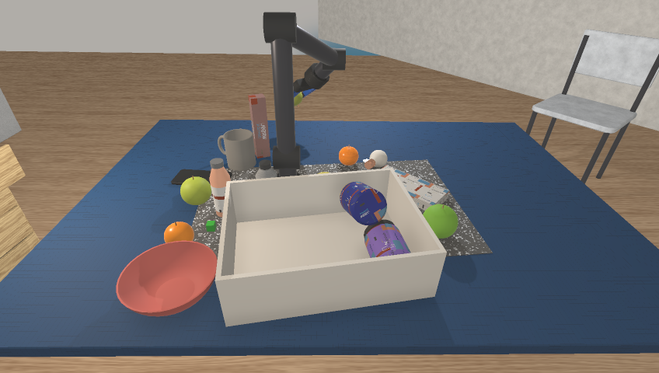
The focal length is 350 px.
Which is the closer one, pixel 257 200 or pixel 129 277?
pixel 129 277

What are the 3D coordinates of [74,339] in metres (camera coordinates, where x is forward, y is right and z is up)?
(0.606, -0.441, -0.265)

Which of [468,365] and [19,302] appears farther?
[468,365]

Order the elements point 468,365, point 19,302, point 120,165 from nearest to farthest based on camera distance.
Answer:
point 19,302 < point 120,165 < point 468,365

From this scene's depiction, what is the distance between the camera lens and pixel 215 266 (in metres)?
0.681

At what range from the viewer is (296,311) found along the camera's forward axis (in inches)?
25.24

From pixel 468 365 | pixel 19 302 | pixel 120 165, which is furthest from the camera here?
pixel 468 365

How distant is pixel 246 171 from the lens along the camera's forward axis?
1079mm

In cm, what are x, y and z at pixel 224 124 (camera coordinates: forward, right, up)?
(137.2, -41.2, 24.2)

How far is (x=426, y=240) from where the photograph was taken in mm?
689

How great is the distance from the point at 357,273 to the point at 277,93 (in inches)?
18.66

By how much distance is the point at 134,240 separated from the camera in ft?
2.678

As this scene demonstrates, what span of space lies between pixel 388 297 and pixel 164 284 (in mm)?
444

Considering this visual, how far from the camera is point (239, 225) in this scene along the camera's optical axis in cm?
85.9

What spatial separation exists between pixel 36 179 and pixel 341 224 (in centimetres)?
228.1

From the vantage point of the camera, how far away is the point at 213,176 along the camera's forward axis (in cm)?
83.1

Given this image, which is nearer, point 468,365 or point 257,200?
point 257,200

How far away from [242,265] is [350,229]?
10.42 inches

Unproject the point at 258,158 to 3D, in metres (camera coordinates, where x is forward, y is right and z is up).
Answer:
(1.150, -0.233, 0.093)

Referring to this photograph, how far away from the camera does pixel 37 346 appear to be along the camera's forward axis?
1.949 feet

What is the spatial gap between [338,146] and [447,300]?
0.684 metres

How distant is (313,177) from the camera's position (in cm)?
83.6

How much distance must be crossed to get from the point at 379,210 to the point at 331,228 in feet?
0.530
